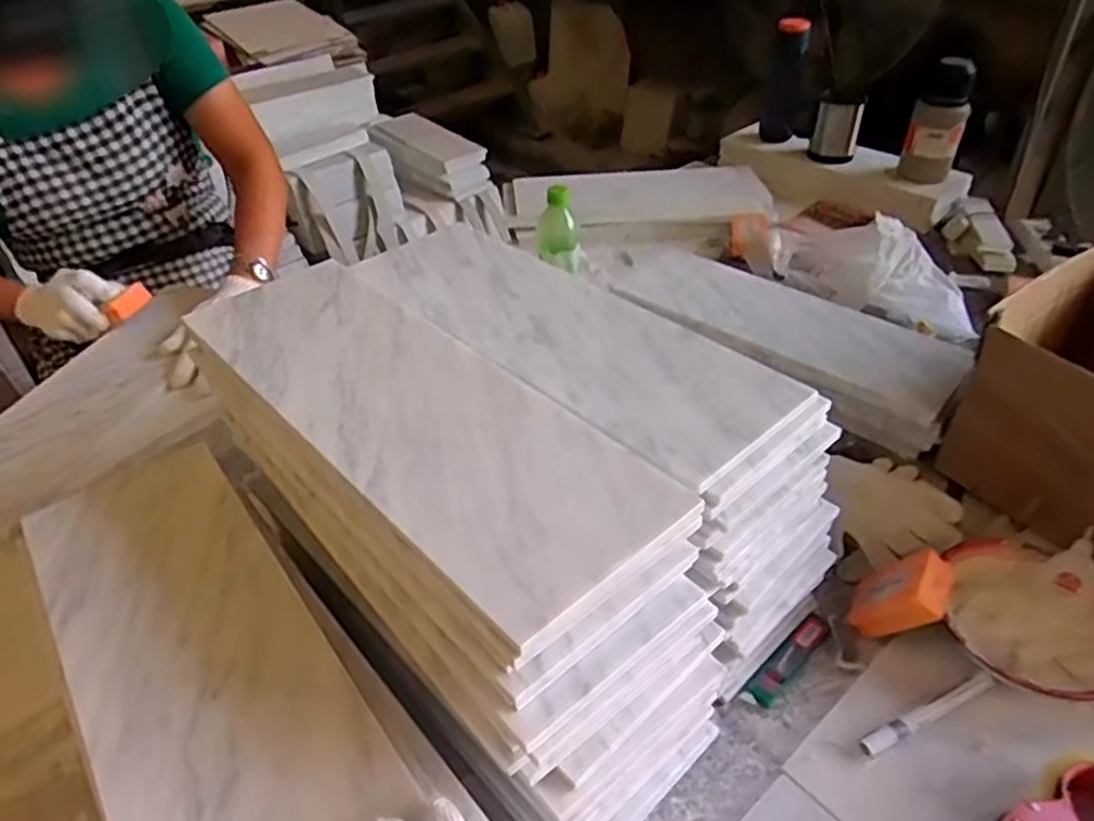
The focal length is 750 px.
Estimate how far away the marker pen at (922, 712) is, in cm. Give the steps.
Edges: (862, 751), (993, 676)
Actual size parallel to the image plane ≈ 12.7 cm
Size in the image = √((993 - 862)² + (751 - 676)²) = 151 px
Depth = focal length × actual size / size in the image = 750 × 12.7 / 151 = 63.1 cm
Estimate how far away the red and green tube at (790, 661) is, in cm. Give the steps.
Edges: (822, 617), (752, 703)
Actual size parallel to the image plane ≈ 10.3 cm
Size in the image = √((822 - 752)² + (703 - 617)²) = 111 px
Depth = focal length × actual size / size in the image = 750 × 10.3 / 111 = 69.6 cm
